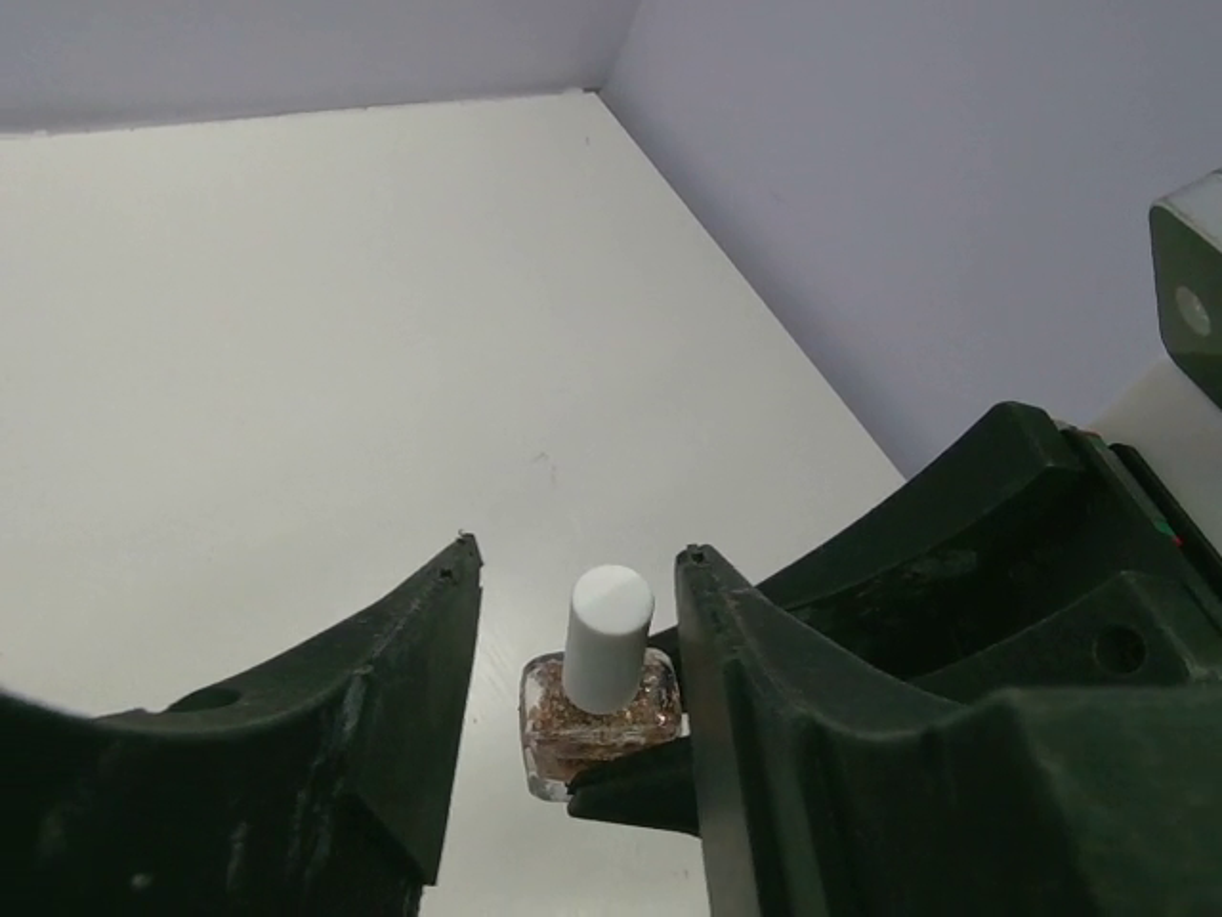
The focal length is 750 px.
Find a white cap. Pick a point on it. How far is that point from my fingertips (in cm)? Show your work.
Where the fingertips would meet: pixel (583, 562), depth ≈ 14.9 cm
White cap: pixel (613, 597), depth ≈ 13.6 cm
Forward = object depth - fingertip depth = 13.6 - 14.9 = -1.3 cm
Right of the fingertips ≈ 0.6 cm
Down from the fingertips ≈ 0.5 cm
Straight-line distance = √(forward² + right² + down²) = √((-1.3)² + 0.6² + 0.5²) = 1.5 cm
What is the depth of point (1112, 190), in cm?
57.6
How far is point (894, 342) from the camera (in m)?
0.748
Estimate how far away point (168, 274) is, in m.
0.519
